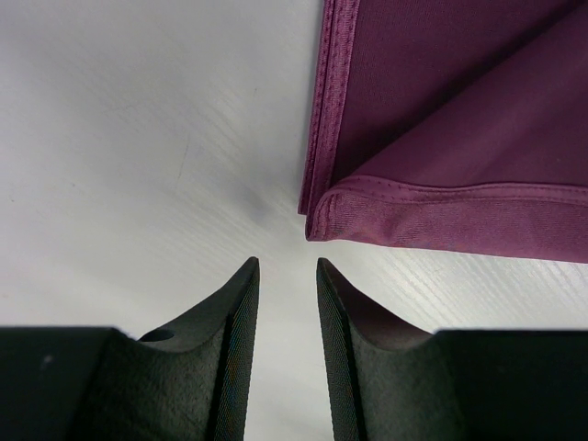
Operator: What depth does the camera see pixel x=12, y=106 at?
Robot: 5.3 in, roughly.
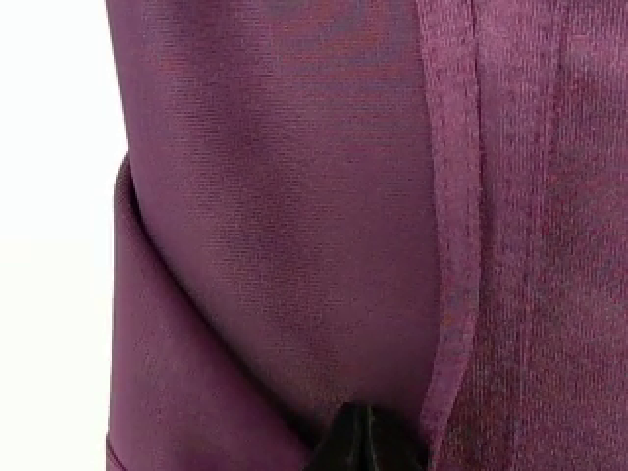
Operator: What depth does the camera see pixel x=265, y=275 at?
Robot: 5.2 in, roughly.
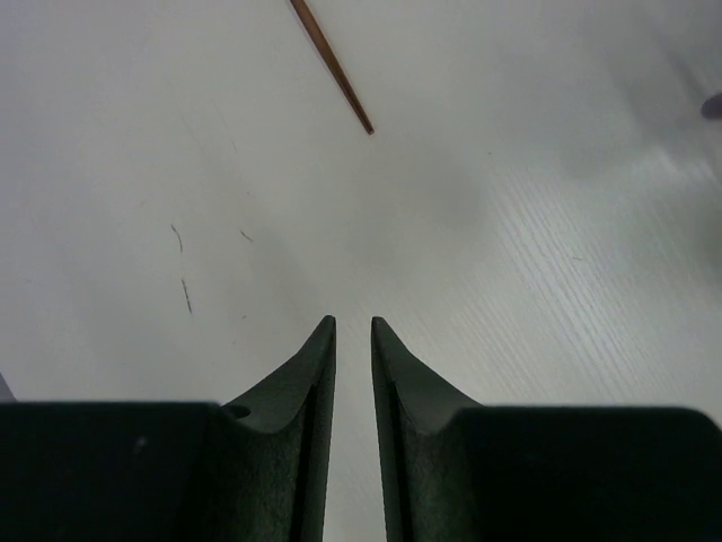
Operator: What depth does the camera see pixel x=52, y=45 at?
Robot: 12.4 in, roughly.
